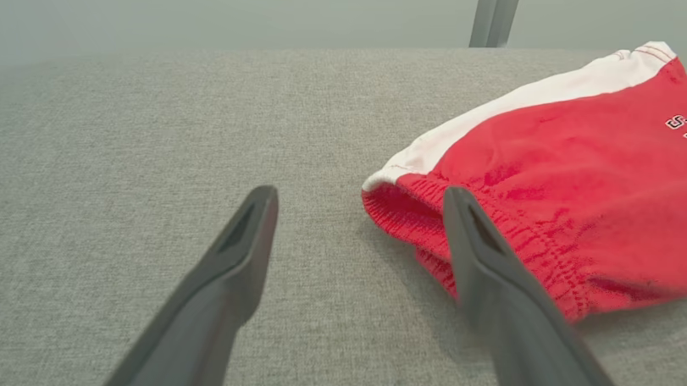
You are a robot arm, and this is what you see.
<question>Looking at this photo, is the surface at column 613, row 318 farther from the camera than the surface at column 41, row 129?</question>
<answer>No</answer>
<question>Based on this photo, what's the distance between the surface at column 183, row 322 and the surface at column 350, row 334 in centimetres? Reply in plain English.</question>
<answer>Roughly 10.4 centimeters.</answer>
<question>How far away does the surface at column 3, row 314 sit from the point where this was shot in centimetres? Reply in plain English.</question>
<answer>17.0 centimeters from the camera.</answer>
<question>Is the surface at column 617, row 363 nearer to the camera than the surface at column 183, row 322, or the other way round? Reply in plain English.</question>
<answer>It's the surface at column 183, row 322.</answer>
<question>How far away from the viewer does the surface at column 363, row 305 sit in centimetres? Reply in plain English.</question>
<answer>Looks like 17.4 centimeters.</answer>
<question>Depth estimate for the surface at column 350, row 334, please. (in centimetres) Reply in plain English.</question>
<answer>It's 16.5 centimeters away.</answer>
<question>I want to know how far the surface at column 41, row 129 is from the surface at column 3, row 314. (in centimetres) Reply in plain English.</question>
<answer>They're about 14.1 centimeters apart.</answer>
